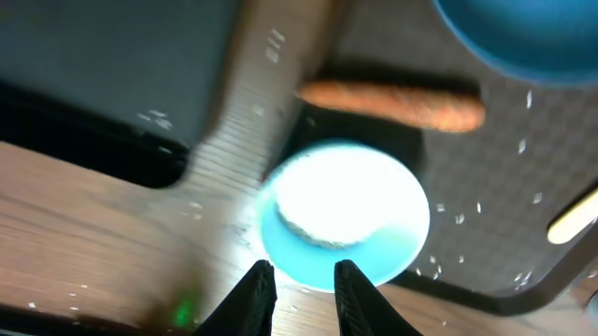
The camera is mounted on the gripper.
**Left or right: where is the bowl at (341, 219) relative to the jaws?**
Right.

**What's the approach-axis offset to the bowl at (341, 219) from the fingertips? A rough figure will do. Write numbers in words.**
Fourteen centimetres.

